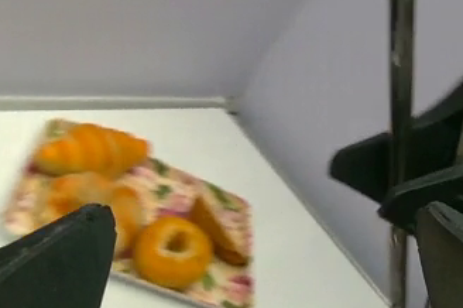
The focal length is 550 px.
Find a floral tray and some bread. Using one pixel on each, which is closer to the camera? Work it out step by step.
Floral tray: at (167, 190), depth ≈ 74.1 cm
Bread: at (92, 147), depth ≈ 63.9 cm
Compare the depths: 63.9 < 74.1
Answer: bread
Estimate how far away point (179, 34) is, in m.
0.84
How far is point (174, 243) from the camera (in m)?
0.64
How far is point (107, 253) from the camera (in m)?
0.15
